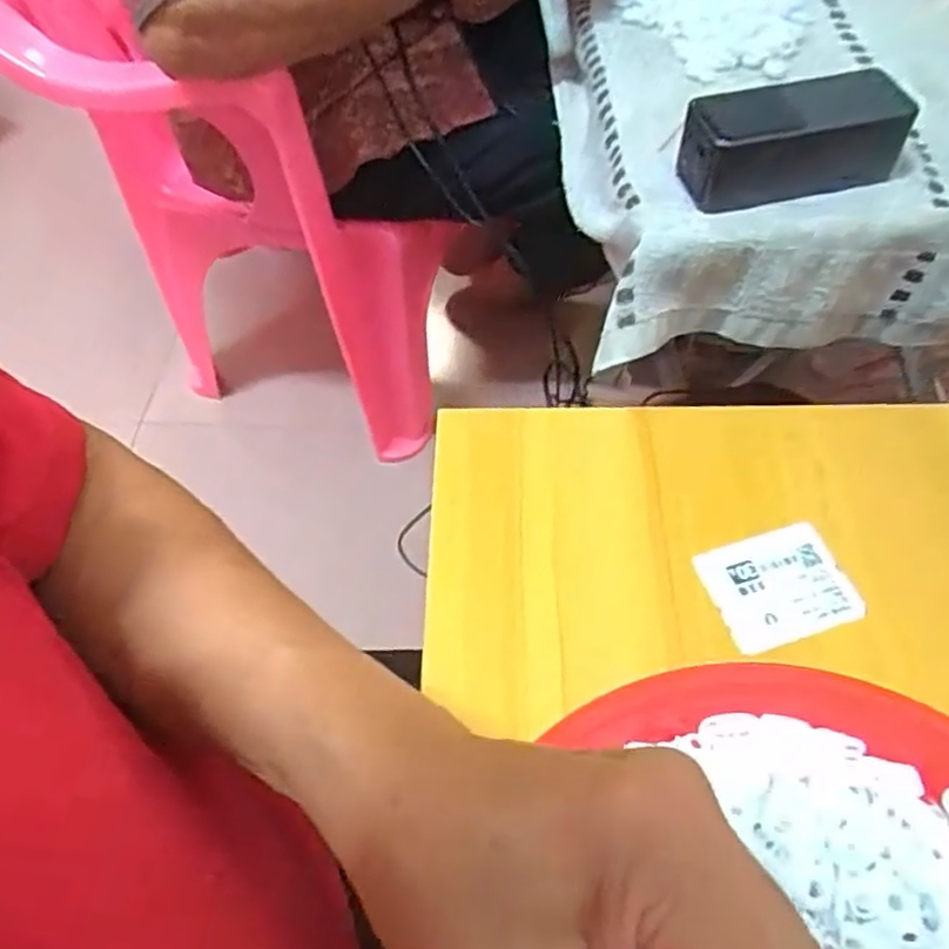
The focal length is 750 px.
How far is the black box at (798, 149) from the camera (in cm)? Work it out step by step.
Endpoints: (676, 159), (915, 118)
Actual span ≈ 15.0 cm
Span in the image = √((915 − 676)² + (159 − 118)²) = 242 px
Distance = focal length × actual span / span in the image = 750 × 15.0 / 242 = 46.5 cm
